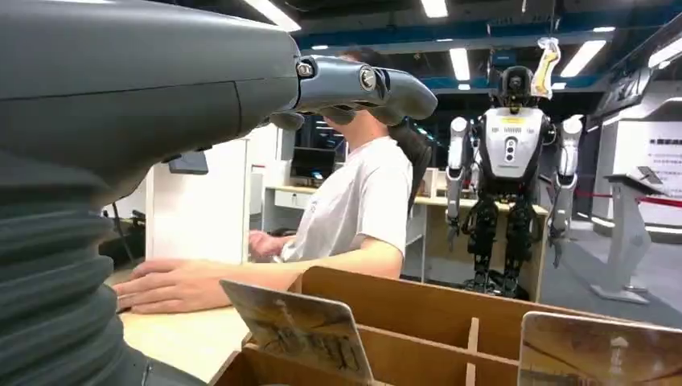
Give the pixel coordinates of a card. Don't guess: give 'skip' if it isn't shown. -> (x=300, y=324)
